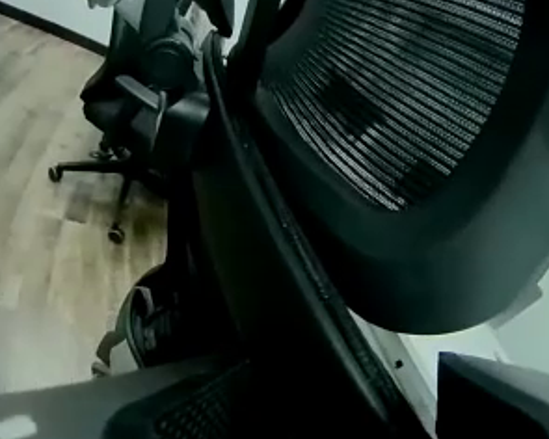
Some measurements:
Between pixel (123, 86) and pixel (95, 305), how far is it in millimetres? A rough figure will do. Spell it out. seven hundred twenty-six millimetres
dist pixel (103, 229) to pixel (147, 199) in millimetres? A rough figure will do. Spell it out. three hundred three millimetres
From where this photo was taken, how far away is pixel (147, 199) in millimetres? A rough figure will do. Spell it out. one thousand four hundred nineteen millimetres
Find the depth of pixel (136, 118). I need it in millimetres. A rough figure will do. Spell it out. nine hundred thirty millimetres
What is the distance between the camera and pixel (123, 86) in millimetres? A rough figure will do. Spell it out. eight hundred twenty-four millimetres
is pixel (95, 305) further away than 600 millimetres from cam yes
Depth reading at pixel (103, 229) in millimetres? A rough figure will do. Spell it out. one thousand one hundred sixty-five millimetres
